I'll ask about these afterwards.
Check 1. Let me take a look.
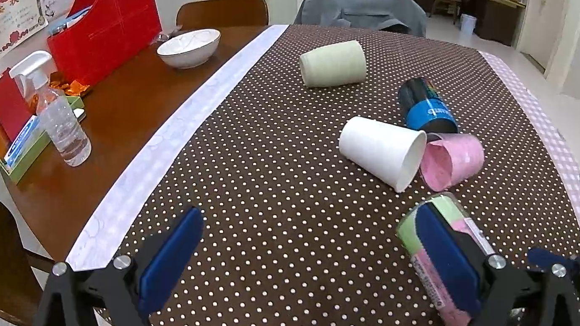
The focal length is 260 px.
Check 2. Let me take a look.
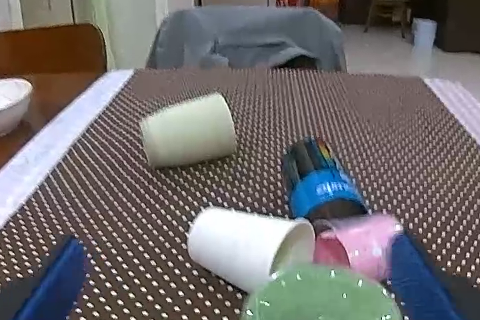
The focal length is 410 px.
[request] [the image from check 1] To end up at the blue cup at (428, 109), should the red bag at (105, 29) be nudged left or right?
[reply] right
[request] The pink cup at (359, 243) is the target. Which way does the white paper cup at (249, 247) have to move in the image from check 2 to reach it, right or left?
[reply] right
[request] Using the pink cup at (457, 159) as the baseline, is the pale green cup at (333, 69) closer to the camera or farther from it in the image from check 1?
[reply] farther
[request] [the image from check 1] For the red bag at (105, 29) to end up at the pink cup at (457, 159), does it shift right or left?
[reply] right
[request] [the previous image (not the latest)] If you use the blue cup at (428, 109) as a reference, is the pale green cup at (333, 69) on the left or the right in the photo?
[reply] left
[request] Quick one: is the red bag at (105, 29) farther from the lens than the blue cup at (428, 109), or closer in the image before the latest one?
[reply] farther
